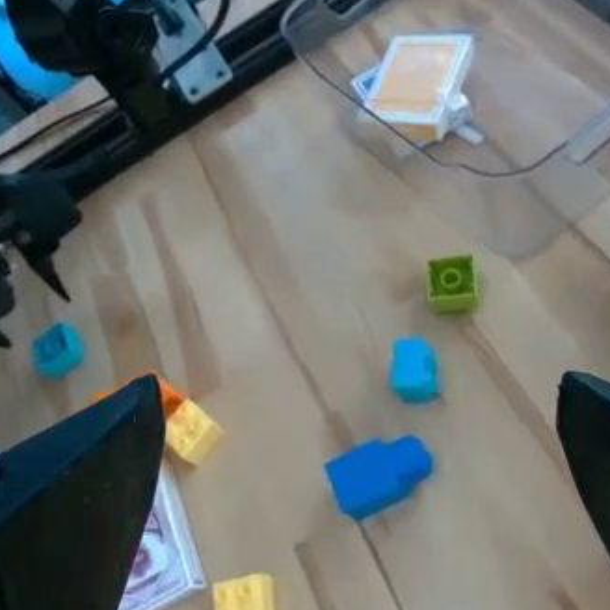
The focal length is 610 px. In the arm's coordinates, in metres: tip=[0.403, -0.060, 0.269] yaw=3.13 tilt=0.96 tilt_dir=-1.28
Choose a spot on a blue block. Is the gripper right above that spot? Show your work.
Blue block: pixel (378, 471)
Spot straight below the gripper: (536, 578)
Offset right in the picture ≈ -0.075 m
Offset up in the picture ≈ 0.058 m
Picture right, in the arm's axes = (cos(yaw), sin(yaw)) = (cos(3.13), sin(3.13)) = (-1.000, 0.012)
Picture up, in the arm's axes = (-sin(yaw), cos(yaw)) = (-0.012, -1.000)
Move = offset right × picture right + offset up × picture up = -0.075 × (-1.000, 0.012) + 0.058 × (-0.012, -1.000) = (0.074, -0.059) m
Target = tip + move = (0.403, -0.060) + (0.074, -0.059) = (0.477, -0.119) m
Distance to move = √(0.074² + (-0.059)²) = 0.095 m
Lined up (within 0.02 m)? 0.095 ≥ 0.02, so no
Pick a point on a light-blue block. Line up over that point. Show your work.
Light-blue block: pixel (415, 374)
Spot straight below the gripper: (536, 578)
Offset right in the picture ≈ -0.048 m
Offset up in the picture ≈ 0.114 m
Picture right, in the arm's axes = (cos(yaw), sin(yaw)) = (cos(3.13), sin(3.13)) = (-1.000, 0.012)
Picture up, in the arm's axes = (-sin(yaw), cos(yaw)) = (-0.012, -1.000)
Move = offset right × picture right + offset up × picture up = -0.048 × (-1.000, 0.012) + 0.114 × (-0.012, -1.000) = (0.047, -0.115) m
Target = tip + move = (0.403, -0.060) + (0.047, -0.115) = (0.450, -0.175) m
Distance to move = √(0.047² + (-0.115)²) = 0.124 m
Lined up before moving (within 0.02 m)? 0.124 ≥ 0.02, so no
